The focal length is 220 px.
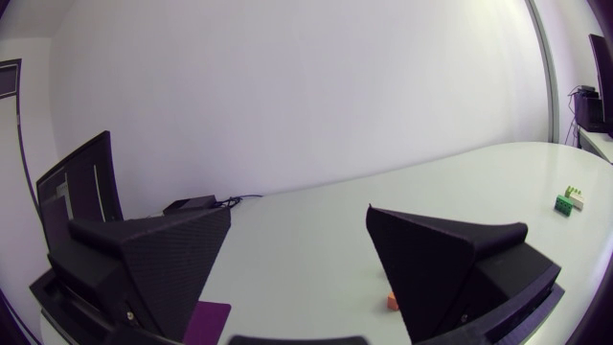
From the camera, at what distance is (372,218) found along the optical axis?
0.10 meters

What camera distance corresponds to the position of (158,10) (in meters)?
0.72

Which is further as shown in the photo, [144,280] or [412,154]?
[412,154]

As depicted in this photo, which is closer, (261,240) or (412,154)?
(261,240)

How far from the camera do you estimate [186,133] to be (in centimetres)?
87.1

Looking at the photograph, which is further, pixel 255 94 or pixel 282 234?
pixel 255 94

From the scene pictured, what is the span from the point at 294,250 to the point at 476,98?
94.8 cm

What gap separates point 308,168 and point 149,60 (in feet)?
2.96

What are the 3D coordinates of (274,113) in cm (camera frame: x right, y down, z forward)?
(-8.2, -15.9, 80.8)

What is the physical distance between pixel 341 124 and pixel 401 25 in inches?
18.57

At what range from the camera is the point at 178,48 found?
0.77 m

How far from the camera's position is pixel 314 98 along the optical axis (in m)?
0.78

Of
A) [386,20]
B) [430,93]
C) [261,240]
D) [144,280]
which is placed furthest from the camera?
[430,93]

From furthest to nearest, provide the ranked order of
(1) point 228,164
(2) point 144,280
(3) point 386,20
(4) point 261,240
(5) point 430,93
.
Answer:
(1) point 228,164, (5) point 430,93, (3) point 386,20, (4) point 261,240, (2) point 144,280

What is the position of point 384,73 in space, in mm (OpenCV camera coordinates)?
(328, -306, 722)

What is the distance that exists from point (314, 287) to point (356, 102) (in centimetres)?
63.3

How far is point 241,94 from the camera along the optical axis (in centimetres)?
80.0

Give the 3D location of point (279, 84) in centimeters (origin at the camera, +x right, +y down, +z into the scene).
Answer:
(-6.3, -26.3, 77.6)

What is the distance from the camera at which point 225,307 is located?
0.34 meters

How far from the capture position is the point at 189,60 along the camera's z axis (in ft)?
2.56

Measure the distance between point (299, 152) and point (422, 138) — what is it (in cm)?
50.5

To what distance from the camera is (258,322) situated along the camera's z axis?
0.29m

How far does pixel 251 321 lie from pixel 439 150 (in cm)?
88.4
